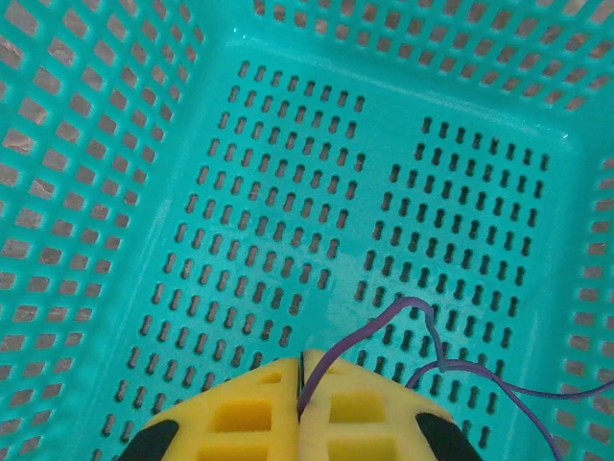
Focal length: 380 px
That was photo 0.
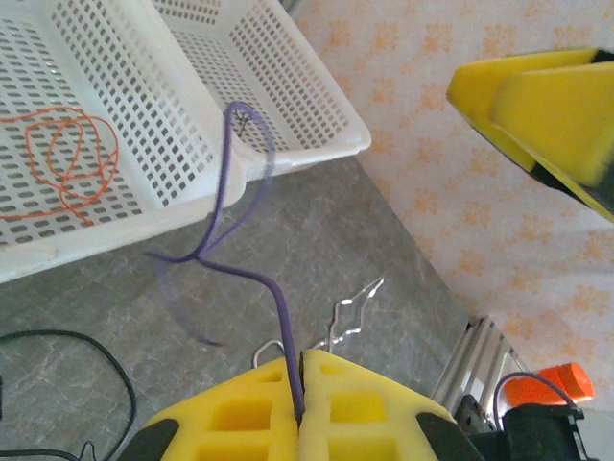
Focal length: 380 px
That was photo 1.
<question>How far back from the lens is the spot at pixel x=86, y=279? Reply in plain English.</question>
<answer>Along the camera's viewing axis, the spot at pixel x=86, y=279 is 307mm out.</answer>
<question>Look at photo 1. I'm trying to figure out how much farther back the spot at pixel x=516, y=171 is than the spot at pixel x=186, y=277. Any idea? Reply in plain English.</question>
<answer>The extra depth of the spot at pixel x=516, y=171 over the spot at pixel x=186, y=277 is 250mm.</answer>
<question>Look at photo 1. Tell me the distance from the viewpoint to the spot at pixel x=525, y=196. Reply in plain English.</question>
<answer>The camera is separated from the spot at pixel x=525, y=196 by 617mm.</answer>
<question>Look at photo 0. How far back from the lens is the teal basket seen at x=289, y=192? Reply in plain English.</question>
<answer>From where the picture was taken, the teal basket seen at x=289, y=192 is about 183mm away.</answer>
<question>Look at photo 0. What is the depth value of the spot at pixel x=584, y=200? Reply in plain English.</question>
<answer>From where the picture was taken, the spot at pixel x=584, y=200 is about 175mm away.</answer>
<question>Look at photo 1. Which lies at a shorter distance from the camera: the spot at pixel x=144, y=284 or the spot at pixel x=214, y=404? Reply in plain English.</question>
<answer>Between the spot at pixel x=144, y=284 and the spot at pixel x=214, y=404, the one closer to the camera is the spot at pixel x=214, y=404.</answer>
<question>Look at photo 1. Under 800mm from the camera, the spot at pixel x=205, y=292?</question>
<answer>yes</answer>
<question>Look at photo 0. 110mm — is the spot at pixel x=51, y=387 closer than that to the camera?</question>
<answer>no</answer>
